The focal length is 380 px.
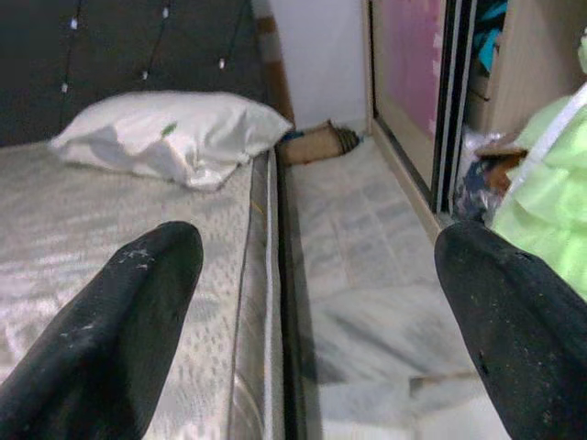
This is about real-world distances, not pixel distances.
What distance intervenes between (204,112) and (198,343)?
1.927ft

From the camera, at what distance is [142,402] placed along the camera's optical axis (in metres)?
0.069

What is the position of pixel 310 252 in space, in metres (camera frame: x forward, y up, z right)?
(1.207, -0.105, 0.048)

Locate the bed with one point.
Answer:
(128,238)

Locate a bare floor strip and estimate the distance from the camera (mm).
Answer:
(366,238), 1214 mm

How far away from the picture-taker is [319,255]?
1.191 m

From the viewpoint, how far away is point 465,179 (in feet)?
3.282

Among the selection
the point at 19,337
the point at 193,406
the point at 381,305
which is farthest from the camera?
the point at 381,305

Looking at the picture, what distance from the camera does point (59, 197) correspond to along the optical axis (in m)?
0.967

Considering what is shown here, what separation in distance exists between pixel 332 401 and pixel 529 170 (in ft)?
2.071

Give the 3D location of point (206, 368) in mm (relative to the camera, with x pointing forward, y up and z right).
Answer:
(497, -198, -118)

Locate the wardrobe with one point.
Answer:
(432, 102)

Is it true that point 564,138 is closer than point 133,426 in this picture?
No

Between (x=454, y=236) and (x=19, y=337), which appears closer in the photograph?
(x=454, y=236)

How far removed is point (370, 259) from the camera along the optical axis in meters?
1.137

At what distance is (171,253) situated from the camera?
0.082 m

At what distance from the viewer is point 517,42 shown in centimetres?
84.2

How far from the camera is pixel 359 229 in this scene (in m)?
1.256

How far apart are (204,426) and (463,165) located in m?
0.889

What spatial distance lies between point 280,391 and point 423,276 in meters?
0.615
